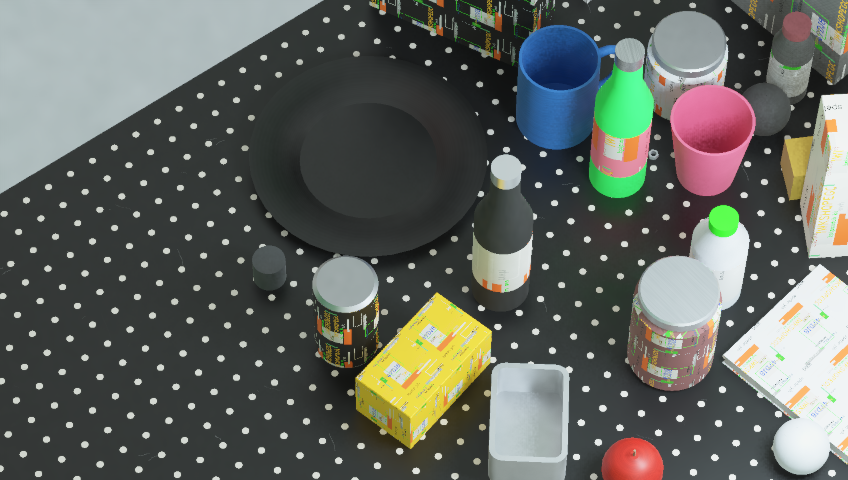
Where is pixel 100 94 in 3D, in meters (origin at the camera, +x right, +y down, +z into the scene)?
(-0.452, -0.203, 4.546)

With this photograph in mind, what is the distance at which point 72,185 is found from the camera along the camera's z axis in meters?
3.449

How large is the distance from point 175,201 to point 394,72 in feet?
0.916

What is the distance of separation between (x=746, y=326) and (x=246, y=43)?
1407 millimetres

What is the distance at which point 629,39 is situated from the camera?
10.729 feet

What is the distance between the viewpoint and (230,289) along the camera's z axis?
3.384 metres

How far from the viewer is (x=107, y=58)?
4578 mm

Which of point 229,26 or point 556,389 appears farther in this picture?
point 229,26

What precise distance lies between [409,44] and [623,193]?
0.982 feet

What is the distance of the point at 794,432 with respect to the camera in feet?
10.626

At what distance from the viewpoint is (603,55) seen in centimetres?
343.0

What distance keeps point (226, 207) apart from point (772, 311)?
1.913 feet

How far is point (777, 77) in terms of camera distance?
347.2 centimetres

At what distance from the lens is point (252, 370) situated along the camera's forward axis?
10.941ft

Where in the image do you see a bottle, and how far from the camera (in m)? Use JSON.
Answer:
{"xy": [502, 240], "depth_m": 3.253}

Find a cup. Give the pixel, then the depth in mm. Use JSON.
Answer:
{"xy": [710, 137], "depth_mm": 3461}

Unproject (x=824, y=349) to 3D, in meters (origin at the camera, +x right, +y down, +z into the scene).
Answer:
(0.410, 0.112, 3.333)

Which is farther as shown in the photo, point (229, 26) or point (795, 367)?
point (229, 26)
